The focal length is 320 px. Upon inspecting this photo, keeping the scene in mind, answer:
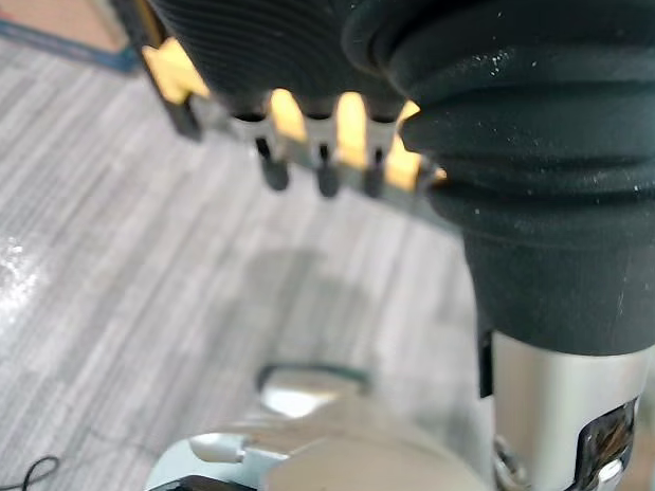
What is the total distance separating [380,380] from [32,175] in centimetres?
72.2

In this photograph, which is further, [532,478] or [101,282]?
[101,282]

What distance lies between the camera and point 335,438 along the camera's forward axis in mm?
175

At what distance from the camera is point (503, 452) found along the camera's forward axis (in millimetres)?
92

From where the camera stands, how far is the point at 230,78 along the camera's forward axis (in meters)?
0.10

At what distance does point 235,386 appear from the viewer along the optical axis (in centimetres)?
52.4

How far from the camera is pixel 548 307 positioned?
0.218 feet

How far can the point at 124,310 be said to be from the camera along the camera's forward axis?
539 mm

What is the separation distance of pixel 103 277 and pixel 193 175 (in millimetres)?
240

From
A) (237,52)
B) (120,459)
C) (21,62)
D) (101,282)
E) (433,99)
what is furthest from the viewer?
(21,62)

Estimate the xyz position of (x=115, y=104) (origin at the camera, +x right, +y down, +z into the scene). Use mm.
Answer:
(-421, -281, 667)

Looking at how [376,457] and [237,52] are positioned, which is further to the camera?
[376,457]

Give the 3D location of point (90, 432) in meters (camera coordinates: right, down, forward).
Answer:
(-0.351, 0.277, 0.476)

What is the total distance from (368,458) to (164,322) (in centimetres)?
48.7

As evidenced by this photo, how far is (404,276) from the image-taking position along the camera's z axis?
2.081ft

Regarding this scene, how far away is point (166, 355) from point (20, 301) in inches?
9.62

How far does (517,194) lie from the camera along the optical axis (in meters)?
0.06

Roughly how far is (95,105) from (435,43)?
2.639 feet

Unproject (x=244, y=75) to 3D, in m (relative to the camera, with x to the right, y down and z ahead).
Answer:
(-0.024, -0.049, 0.097)

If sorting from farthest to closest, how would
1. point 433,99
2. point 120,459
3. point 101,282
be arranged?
point 101,282
point 120,459
point 433,99

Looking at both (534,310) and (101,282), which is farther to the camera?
(101,282)

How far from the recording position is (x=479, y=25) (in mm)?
51

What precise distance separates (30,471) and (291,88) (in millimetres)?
651
